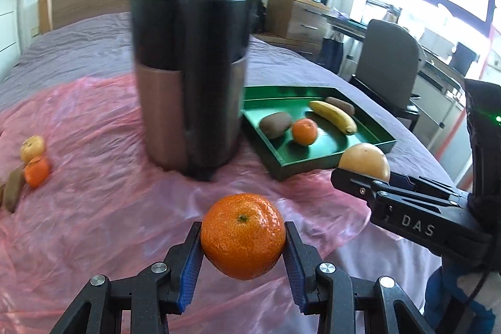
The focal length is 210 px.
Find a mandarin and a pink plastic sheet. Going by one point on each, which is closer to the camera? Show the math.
Mandarin: pixel (243, 235), depth ≈ 8.9 cm
Pink plastic sheet: pixel (84, 199), depth ≈ 21.2 cm
Depths: 8.9 < 21.2
Closer to the camera: mandarin
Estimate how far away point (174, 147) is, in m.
0.24
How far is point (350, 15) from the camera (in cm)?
142.8
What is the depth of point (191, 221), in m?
0.22
